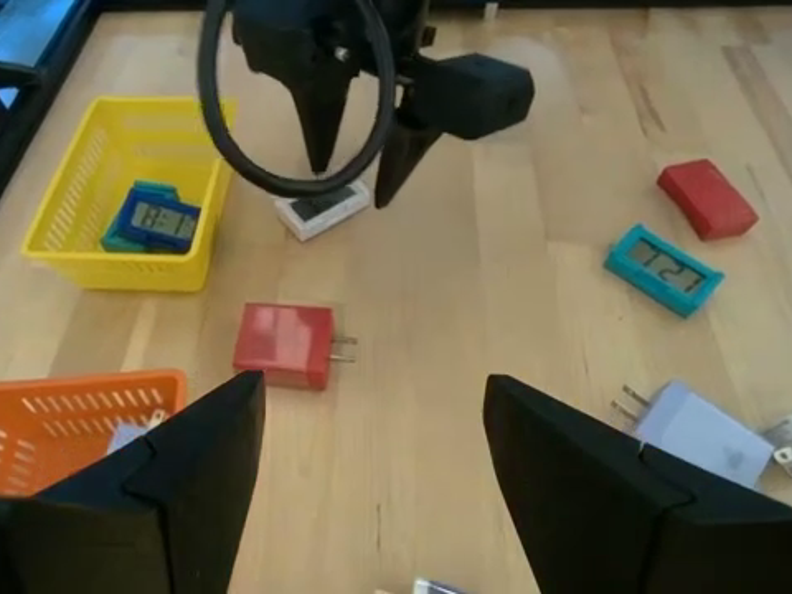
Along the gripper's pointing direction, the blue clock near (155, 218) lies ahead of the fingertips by 28.4cm.
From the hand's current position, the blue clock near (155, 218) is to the left.
